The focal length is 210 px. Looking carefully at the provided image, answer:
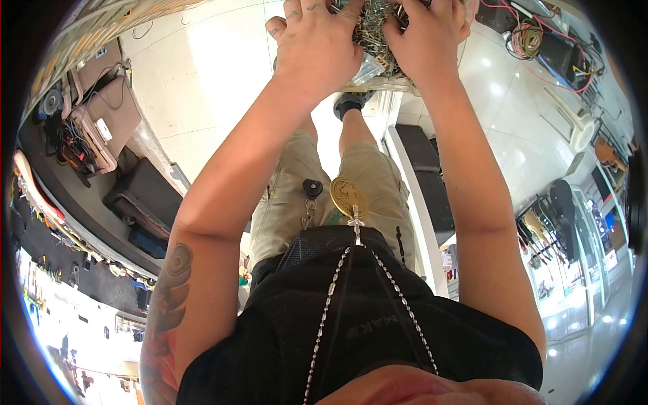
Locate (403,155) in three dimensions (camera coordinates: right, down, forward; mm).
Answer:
(337, -202, 867)

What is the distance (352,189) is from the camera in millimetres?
196

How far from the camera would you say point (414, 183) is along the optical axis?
0.775 m

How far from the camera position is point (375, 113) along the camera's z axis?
0.970m

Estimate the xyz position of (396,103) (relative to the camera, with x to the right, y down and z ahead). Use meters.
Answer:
(0.338, -0.478, 0.894)

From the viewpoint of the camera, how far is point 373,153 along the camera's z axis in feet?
1.940

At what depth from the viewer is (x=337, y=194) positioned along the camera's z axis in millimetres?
182

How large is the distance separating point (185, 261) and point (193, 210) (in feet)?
0.214

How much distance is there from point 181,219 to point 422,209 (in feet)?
2.336

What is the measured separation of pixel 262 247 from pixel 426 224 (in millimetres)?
544

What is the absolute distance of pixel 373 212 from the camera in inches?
18.55

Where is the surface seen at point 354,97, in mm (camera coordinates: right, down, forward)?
(121, -459, 831)

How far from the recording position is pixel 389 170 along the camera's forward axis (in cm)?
56.3

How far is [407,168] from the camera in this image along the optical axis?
816 mm

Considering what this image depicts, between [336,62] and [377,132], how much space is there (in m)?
0.898

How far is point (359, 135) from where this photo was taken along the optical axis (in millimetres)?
721
